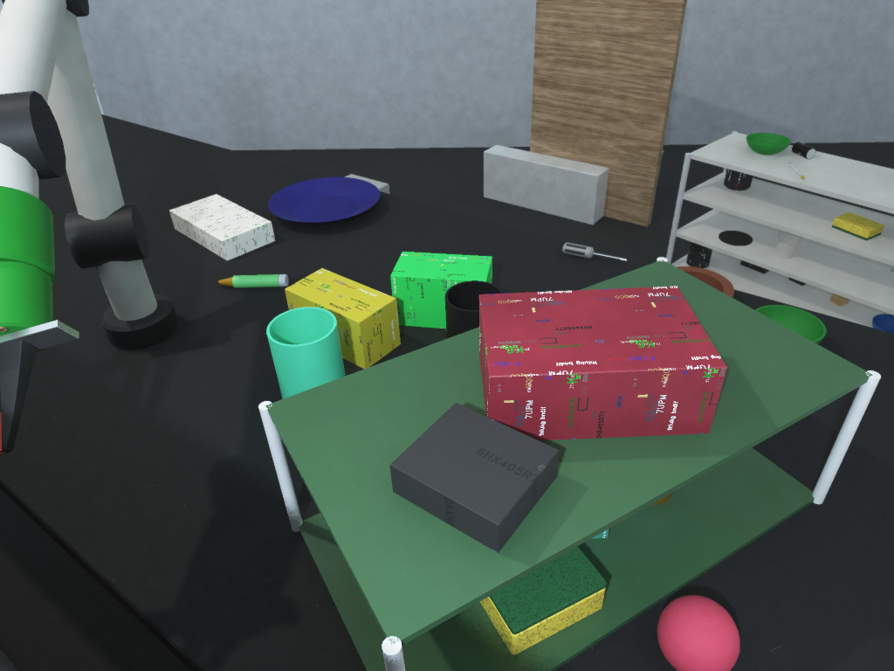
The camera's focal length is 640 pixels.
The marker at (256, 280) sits 94 cm from the camera.
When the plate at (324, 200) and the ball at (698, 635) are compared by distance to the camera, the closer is the ball.
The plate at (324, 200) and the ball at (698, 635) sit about 97 cm from each other.
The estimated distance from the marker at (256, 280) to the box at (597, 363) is 64 cm.
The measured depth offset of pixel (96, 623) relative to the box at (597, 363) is 106 cm.
